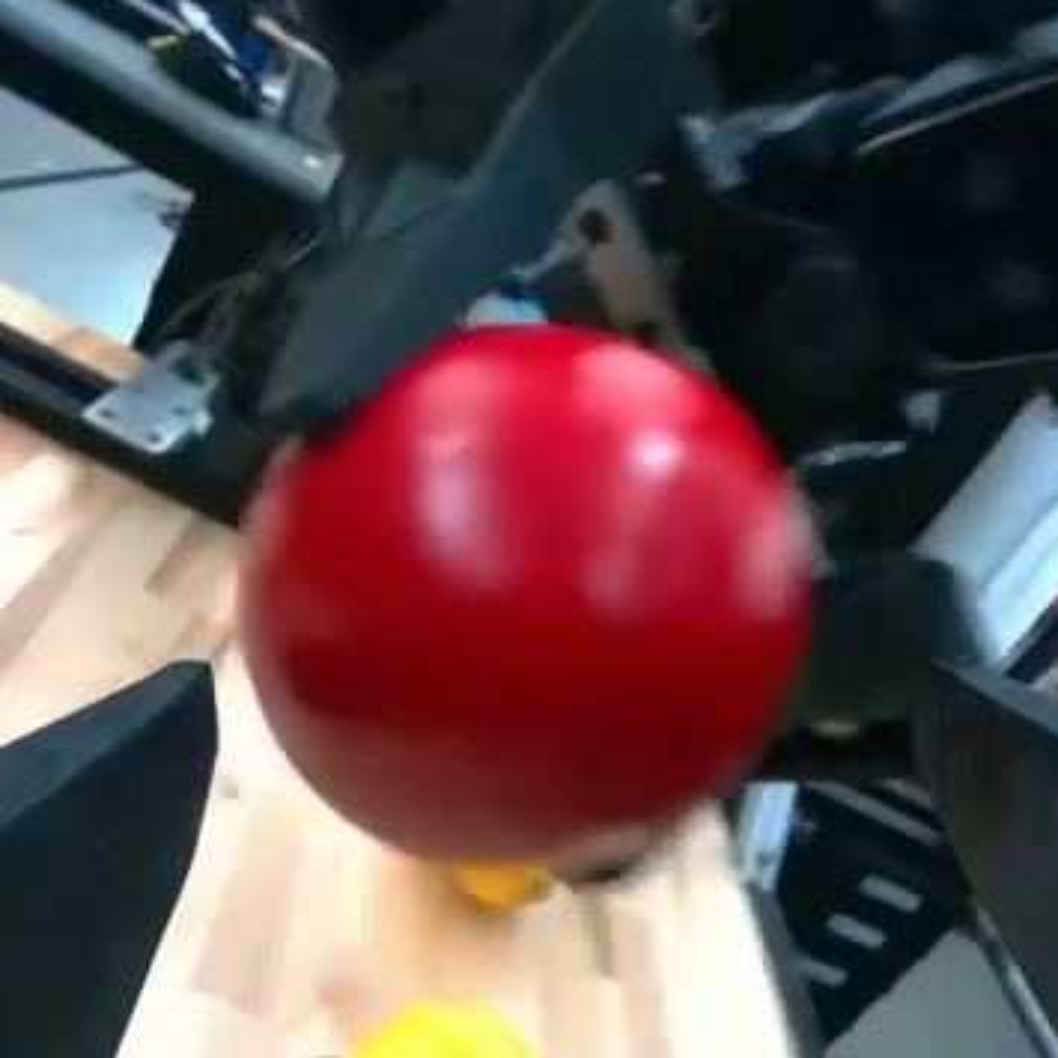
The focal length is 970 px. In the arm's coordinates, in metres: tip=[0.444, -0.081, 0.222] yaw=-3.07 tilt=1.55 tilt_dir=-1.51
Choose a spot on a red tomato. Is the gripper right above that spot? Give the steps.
Red tomato: at (526, 579)
Going straight down, the gripper lands at: (574, 702)
Gap right in the image ~ -0.016 m
Gap up in the image ~ -0.010 m (measured parallel to the ground, though from here the point appears above the landing spot)
Image right, in the arm's axes = (cos(yaw), sin(yaw)) = (cos(-3.07), sin(-3.07)) = (-0.997, -0.072)
Image up, in the arm's axes = (-sin(yaw), cos(yaw)) = (0.072, -0.997)
Move = gap right * image right + gap up * image up = -0.016 * (-0.997, -0.072) + (-0.010) * (0.072, -0.997) = (0.015, 0.011) m
New position = tip + move = (0.444, -0.081) + (0.015, 0.011) = (0.459, -0.070) m
Length of the move = sqrt(0.015**2 + 0.011**2) = 0.019 m
Lined up (within 0.02 m)? 0.019 < 0.02, so yes
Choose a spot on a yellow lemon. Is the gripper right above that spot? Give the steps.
Yellow lemon: at (493, 895)
Going straight down, the gripper lands at: (574, 702)
Gap right in the image ~ 0.109 m (measured parallel to the ground, though from here the point appears left of the landing spot)
Gap up in the image ~ 0.224 m (measured parallel to the ground, though from here the point appears below the landing spot)
Image right, in the arm's axes = (cos(yaw), sin(yaw)) = (cos(-3.07), sin(-3.07)) = (-0.997, -0.072)
Image up, in the arm's axes = (-sin(yaw), cos(yaw)) = (0.072, -0.997)
Move = gap right * image right + gap up * image up = 0.109 * (-0.997, -0.072) + 0.224 * (0.072, -0.997) = (-0.093, -0.231) m
New position = tip + move = (0.444, -0.081) + (-0.093, -0.231) = (0.351, -0.312) m
Length of the move = sqrt((-0.093)**2 + (-0.231)**2) = 0.249 m
Lined up (within 0.02 m)? 0.249 >= 0.02, so no
